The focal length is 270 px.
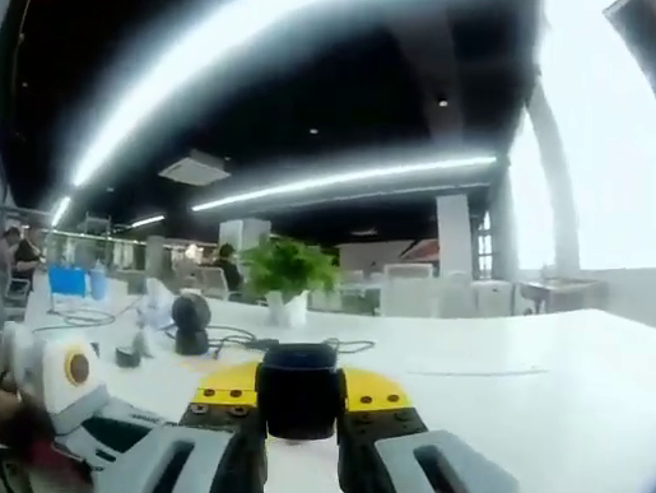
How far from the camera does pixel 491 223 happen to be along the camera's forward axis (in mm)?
4560

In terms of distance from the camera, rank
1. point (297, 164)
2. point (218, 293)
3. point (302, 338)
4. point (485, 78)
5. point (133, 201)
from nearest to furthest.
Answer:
point (302, 338) < point (485, 78) < point (218, 293) < point (297, 164) < point (133, 201)

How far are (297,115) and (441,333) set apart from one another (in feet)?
8.684

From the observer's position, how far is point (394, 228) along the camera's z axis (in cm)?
498.5

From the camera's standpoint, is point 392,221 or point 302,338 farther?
point 392,221

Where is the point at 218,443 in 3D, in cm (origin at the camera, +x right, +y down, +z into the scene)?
(-2.6, 5.0, 5.0)

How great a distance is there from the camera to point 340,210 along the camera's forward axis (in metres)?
5.100

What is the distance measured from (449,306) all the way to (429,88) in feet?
6.837

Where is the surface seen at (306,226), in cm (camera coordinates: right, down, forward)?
(-41.5, -39.2, 518.8)

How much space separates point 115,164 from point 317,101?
127.57 inches

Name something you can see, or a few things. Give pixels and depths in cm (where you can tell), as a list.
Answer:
- white table (527, 395)
- black cap (298, 389): 8.7 cm
- potted plant (287, 270): 86.6 cm

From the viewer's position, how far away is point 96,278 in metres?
0.948

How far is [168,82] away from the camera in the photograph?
181.2 cm

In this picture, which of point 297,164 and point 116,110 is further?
point 297,164

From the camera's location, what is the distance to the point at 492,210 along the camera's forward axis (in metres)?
4.457

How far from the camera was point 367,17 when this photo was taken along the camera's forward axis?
4.690 feet

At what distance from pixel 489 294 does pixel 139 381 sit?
2744mm

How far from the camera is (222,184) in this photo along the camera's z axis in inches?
168.12
